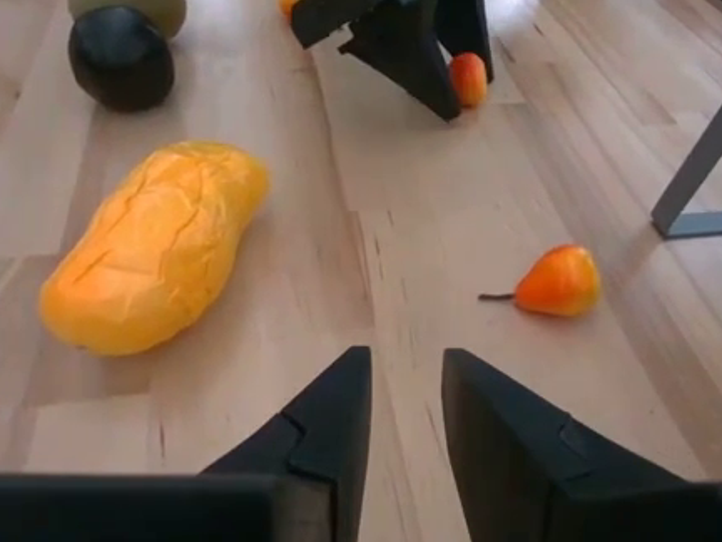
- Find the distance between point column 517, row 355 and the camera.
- 9.1 inches
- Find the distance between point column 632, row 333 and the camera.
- 9.5 inches
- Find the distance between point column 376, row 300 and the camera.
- 9.7 inches
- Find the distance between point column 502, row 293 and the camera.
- 10.0 inches
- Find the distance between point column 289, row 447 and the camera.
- 2.6 inches
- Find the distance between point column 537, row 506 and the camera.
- 2.4 inches
